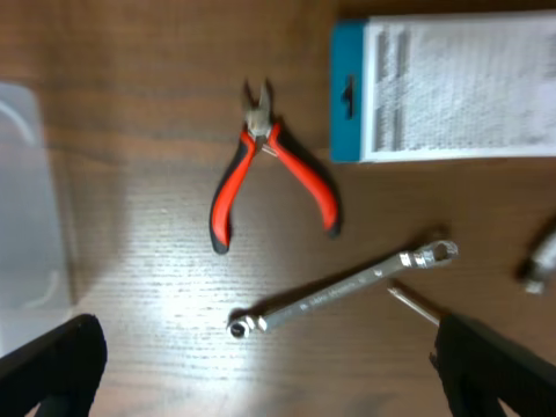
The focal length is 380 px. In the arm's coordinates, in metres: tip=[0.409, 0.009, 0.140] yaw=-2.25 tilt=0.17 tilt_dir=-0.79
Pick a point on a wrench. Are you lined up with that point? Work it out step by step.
Wrench: pixel (432, 255)
Going straight down, the gripper lands at: (260, 199)
Error right in the picture ≈ 0.117 m
Error up in the picture ≈ -0.038 m
Picture right, in the arm's axes = (cos(yaw), sin(yaw)) = (cos(-2.25), sin(-2.25)) = (-0.628, -0.778)
Picture up, in the arm's axes = (-sin(yaw), cos(yaw)) = (0.778, -0.628)
Move = error right × picture right + error up × picture up = 0.117 × (-0.628, -0.778) + (-0.038) × (0.778, -0.628) = (-0.103, -0.067) m
Target = tip + move = (0.409, 0.009) + (-0.103, -0.067) = (0.306, -0.058) m
Length of the move = √((-0.103)² + (-0.067)²) = 0.123 m
Lined up (within 0.02 m)? 0.123 ≥ 0.02, so no
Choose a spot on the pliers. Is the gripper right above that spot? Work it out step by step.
Pliers: pixel (262, 133)
Going straight down, the gripper lands at: (260, 199)
Error right in the picture ≈ 0.001 m
Error up in the picture ≈ 0.042 m
Picture right, in the arm's axes = (cos(yaw), sin(yaw)) = (cos(-2.25), sin(-2.25)) = (-0.628, -0.778)
Picture up, in the arm's axes = (-sin(yaw), cos(yaw)) = (0.778, -0.628)
Move = error right × picture right + error up × picture up = 0.001 × (-0.628, -0.778) + 0.042 × (0.778, -0.628) = (0.032, -0.027) m
Target = tip + move = (0.409, 0.009) + (0.032, -0.027) = (0.441, -0.018) m
Length of the move = √(0.032² + (-0.027)²) = 0.042 m
Lined up (within 0.02 m)? 0.042 ≥ 0.02, so no
